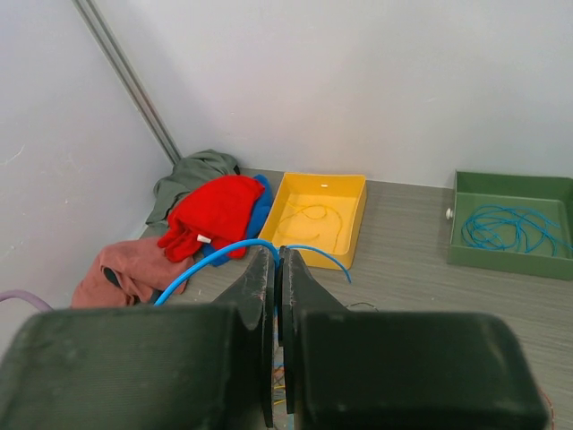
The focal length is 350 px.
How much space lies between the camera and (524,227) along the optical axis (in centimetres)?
63.5

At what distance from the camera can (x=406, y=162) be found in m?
0.733

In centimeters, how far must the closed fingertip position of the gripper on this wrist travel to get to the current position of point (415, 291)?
52.4

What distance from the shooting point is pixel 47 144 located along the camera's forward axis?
70.0 cm

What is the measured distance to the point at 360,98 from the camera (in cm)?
66.0

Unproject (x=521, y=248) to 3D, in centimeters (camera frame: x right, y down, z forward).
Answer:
(41.1, 6.0, 61.1)

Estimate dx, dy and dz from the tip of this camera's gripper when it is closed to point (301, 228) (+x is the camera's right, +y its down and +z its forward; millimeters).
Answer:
(32, 13, 610)

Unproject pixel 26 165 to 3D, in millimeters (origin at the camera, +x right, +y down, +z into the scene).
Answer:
(-507, -96, 672)

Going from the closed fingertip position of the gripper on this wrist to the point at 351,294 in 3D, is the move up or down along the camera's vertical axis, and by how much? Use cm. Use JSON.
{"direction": "down", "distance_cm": 12.6}

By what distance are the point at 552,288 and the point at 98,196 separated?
92.2cm

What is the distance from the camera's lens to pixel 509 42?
500mm

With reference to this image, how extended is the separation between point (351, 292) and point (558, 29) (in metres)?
0.493

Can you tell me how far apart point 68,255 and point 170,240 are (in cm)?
24.1

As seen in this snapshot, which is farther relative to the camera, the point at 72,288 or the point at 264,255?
the point at 72,288

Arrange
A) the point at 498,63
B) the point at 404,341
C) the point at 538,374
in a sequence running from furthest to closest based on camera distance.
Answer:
the point at 498,63
the point at 538,374
the point at 404,341

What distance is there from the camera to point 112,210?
0.859 meters

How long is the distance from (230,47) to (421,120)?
391 millimetres

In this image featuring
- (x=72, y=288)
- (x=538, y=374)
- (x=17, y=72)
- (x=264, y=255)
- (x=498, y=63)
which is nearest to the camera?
(x=264, y=255)

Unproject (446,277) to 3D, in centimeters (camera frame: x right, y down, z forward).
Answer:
(27.8, 11.0, 61.2)

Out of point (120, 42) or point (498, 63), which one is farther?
point (120, 42)

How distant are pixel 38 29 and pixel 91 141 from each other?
22.8 cm

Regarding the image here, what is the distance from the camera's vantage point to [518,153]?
0.623 m

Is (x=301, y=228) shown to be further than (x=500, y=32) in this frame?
Yes

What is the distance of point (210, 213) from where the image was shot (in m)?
0.727

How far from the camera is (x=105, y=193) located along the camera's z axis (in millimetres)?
832

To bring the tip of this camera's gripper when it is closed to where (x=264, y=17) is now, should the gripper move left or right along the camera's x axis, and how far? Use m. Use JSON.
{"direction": "left", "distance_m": 0.038}

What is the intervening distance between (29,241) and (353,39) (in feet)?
2.380
